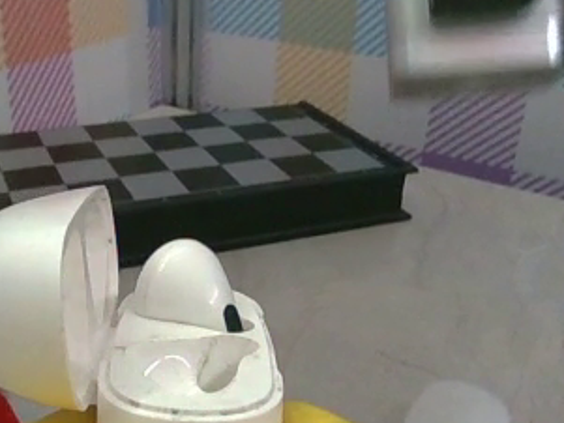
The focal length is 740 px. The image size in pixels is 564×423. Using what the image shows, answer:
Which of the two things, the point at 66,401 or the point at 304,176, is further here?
the point at 304,176

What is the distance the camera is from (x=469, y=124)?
748 mm

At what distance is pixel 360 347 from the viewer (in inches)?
17.05

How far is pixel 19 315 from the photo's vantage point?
0.228 feet

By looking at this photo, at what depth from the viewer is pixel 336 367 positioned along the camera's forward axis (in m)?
0.414

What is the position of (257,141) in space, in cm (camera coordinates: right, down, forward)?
(-2.1, -5.8, 61.2)

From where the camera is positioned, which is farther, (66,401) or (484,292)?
(484,292)

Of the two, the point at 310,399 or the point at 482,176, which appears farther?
the point at 482,176

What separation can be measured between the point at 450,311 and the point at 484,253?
0.299 feet

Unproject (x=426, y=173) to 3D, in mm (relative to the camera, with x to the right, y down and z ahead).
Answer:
(127, -35, 680)

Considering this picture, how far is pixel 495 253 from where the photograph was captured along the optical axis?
0.552 m

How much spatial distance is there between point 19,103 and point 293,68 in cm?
30.4

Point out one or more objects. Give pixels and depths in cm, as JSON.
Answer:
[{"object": "open charging case", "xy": [192, 397], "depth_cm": 7.2}]

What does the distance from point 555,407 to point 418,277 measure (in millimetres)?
133

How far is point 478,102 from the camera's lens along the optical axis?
0.735 metres

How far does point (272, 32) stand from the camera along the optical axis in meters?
0.810

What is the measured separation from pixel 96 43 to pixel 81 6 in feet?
0.151

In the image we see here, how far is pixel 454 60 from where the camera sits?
173mm
